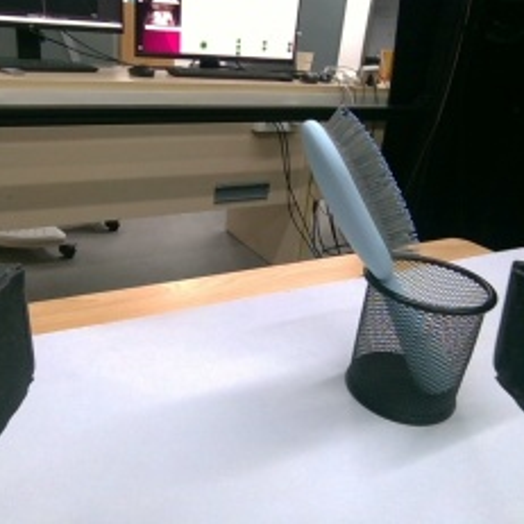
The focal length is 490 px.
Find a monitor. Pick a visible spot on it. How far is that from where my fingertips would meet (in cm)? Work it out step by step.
Where the fingertips would meet: pixel (251, 284), depth ≈ 11.4 cm
Monitor: pixel (216, 21), depth ≈ 172.6 cm
Ahead = object depth − fingertip depth = 172.6 − 11.4 = 161.2 cm
Right of the fingertips ≈ 1.4 cm
Down from the fingertips ≈ -81.8 cm
Distance = √(ahead² + right² + down²) = √(161.2² + 1.4² + (-81.8)²) = 180.8 cm
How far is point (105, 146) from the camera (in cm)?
142.9
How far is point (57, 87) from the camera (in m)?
1.277
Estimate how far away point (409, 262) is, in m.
0.382
